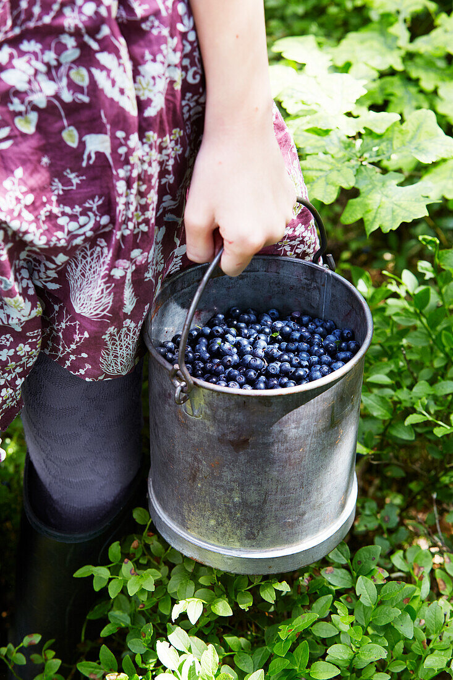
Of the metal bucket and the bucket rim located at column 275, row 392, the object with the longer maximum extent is the metal bucket.
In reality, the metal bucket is 6.8 inches wide.
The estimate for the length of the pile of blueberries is 7.0 inches.
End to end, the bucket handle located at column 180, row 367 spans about 6.7 inches.
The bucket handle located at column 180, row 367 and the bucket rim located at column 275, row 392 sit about 2.9 inches from each other.
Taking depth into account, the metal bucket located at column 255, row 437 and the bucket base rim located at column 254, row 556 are 4.7 inches apart.
